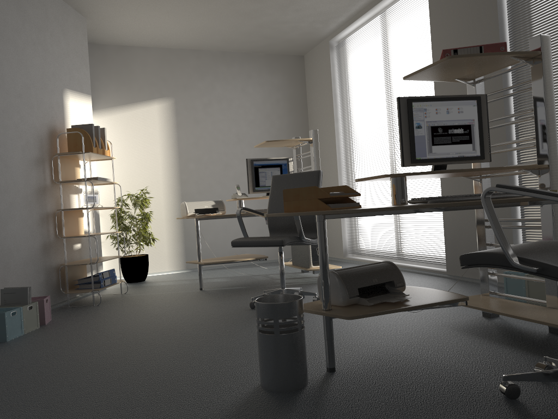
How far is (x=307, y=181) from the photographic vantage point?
13.0ft

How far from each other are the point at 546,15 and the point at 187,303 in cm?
355

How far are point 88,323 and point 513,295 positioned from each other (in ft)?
9.56

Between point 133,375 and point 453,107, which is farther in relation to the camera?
point 453,107

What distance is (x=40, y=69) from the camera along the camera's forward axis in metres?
4.39

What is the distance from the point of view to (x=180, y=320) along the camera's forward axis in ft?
11.4

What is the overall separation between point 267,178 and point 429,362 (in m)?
3.24

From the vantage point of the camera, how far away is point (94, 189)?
5.27m

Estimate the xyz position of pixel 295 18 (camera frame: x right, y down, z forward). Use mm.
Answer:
(191, -2263, 5743)

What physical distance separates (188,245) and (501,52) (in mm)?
4828

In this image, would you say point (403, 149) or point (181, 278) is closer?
point (403, 149)

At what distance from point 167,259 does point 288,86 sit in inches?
119

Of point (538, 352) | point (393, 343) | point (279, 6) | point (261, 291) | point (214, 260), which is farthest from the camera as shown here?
point (279, 6)

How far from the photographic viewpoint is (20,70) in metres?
4.10

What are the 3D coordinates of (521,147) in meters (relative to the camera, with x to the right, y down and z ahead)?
(1.35, -0.35, 2.69)

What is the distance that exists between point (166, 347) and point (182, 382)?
630 mm

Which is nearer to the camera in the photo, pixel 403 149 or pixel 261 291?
pixel 403 149

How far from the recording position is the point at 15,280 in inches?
151

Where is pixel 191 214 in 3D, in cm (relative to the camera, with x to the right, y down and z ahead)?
(-88, 5, 489)

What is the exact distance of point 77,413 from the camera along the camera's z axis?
1909mm

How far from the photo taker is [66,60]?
16.0ft

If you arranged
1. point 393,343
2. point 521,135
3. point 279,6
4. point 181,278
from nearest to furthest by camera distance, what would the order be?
1. point 393,343
2. point 521,135
3. point 279,6
4. point 181,278

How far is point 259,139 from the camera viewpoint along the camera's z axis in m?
6.88
